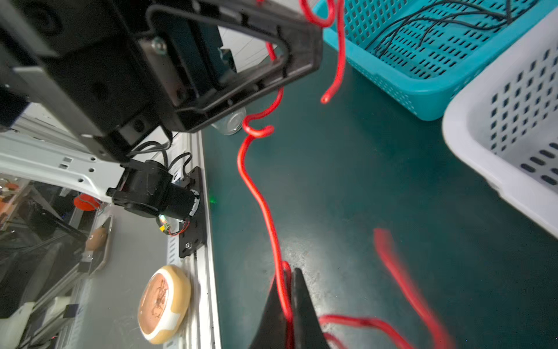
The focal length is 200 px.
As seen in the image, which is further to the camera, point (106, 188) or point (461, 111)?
point (106, 188)

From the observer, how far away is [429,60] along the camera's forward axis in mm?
289

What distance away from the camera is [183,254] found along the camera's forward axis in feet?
1.26

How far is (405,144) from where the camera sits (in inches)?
10.31

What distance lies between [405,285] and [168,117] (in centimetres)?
25.2

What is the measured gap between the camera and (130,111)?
9.1 centimetres

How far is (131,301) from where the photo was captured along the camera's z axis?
0.42m

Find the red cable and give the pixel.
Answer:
(260,192)

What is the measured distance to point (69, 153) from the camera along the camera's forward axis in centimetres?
28.8

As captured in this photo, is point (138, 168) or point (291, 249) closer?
point (291, 249)

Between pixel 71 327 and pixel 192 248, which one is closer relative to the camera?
pixel 192 248

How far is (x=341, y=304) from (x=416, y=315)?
0.07 meters

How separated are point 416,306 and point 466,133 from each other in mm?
160

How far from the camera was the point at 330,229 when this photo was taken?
0.27 m

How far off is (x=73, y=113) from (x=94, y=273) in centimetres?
73.5

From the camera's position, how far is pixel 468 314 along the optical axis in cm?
17.3

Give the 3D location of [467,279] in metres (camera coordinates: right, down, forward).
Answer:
(0.166, 0.098, 0.182)

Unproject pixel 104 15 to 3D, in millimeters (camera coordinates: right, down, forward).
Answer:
(-68, -53, 72)
